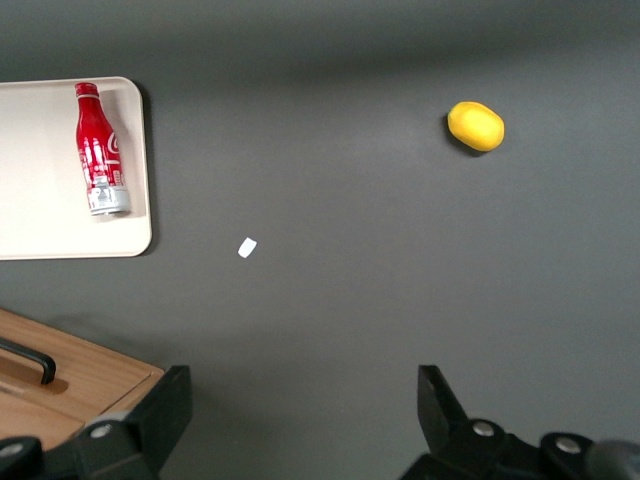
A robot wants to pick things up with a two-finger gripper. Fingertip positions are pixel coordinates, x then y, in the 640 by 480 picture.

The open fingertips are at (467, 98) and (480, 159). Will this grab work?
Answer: Yes

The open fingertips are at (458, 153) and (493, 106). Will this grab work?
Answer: Yes

